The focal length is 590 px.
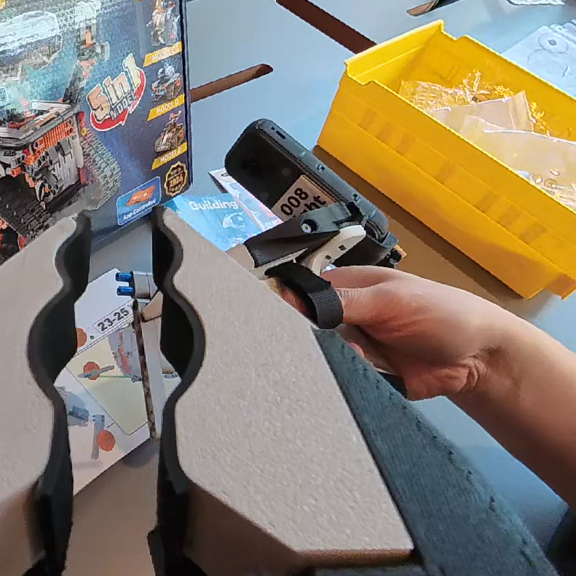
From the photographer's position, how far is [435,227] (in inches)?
26.27

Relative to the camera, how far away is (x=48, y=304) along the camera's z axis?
0.094 metres

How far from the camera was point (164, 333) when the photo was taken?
109mm

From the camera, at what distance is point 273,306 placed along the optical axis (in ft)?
0.341

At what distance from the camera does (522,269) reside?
0.636 metres
